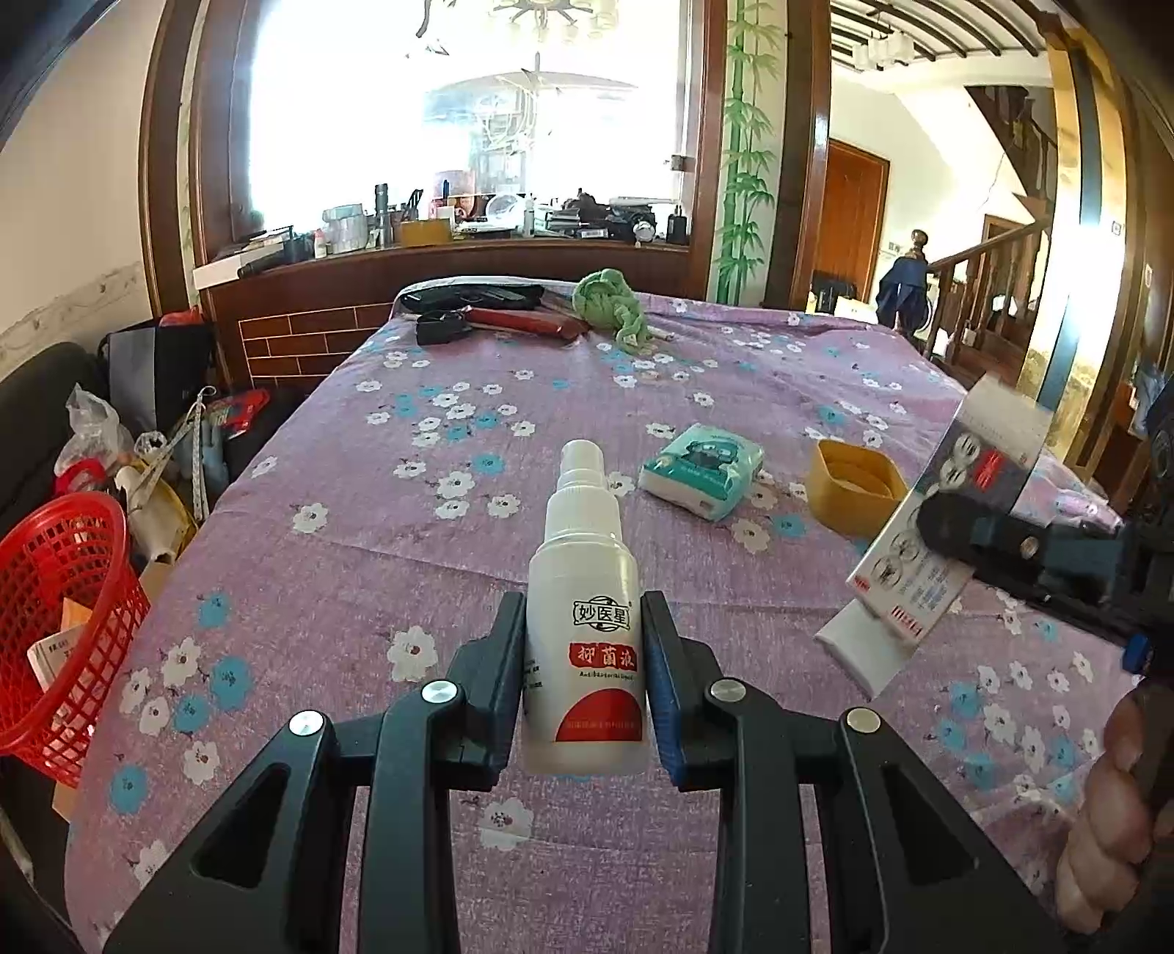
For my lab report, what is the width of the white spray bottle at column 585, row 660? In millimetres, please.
27
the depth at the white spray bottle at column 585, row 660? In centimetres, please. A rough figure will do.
10
